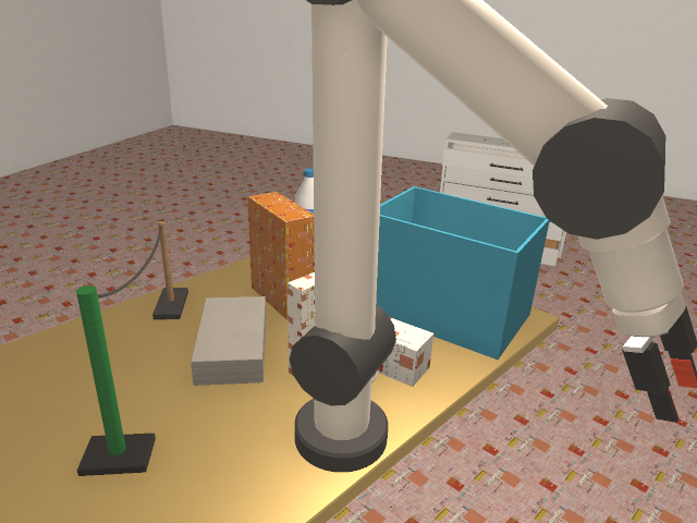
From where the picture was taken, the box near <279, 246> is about 108.4 centimetres away.
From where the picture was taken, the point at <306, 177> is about 133.1 centimetres away.
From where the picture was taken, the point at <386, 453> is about 81.9 centimetres away.
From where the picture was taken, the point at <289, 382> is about 95.7 centimetres away.
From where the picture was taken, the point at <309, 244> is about 109.4 centimetres away.
